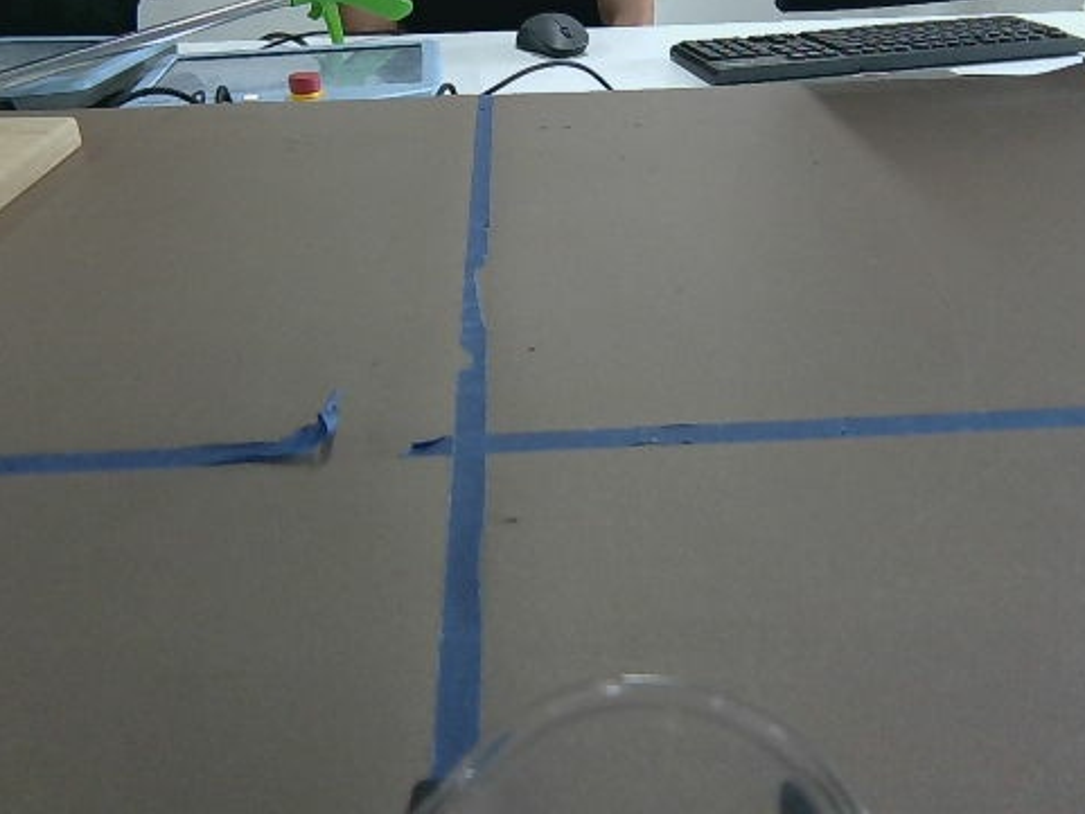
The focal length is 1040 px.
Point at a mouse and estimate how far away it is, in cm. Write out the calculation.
Pixel: (551, 34)
Endpoints: (517, 34), (587, 34)
Span in pixels = 587 − 517 = 70 px
Actual span ≈ 8.5 cm
Distance = focal length × actual span ÷ span in pixels = 1040 × 8.5 ÷ 70 = 126.3 cm
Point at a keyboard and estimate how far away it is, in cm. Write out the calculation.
Pixel: (957, 41)
Endpoints: (680, 64), (1065, 33)
Span in pixels = √((1065 − 680)² + (64 − 33)²) = 386 px
Actual span ≈ 43.7 cm
Distance = focal length × actual span ÷ span in pixels = 1040 × 43.7 ÷ 386 = 117.7 cm
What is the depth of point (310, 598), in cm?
25.8
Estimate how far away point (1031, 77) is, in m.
0.679
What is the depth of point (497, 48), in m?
1.268
